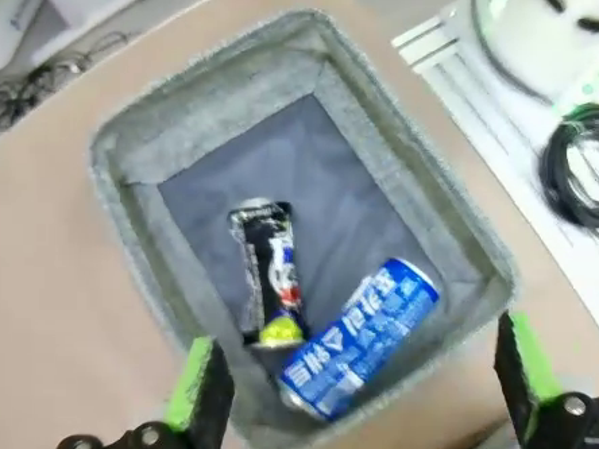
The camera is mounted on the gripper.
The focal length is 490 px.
A ruler laid along the blue can at pixel column 333, row 364 would read about 128 mm.
The blue can at pixel column 333, row 364 is approximately 47 mm in width.
Along the camera's viewing axis, the blue can at pixel column 333, row 364 is 329 mm out.
